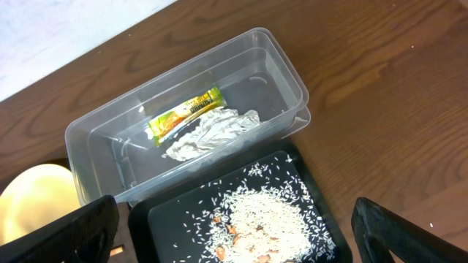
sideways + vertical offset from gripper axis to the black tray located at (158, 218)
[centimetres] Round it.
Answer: You'd move 12 centimetres left and 21 centimetres down.
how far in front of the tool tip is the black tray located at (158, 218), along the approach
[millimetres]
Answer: 211 millimetres.
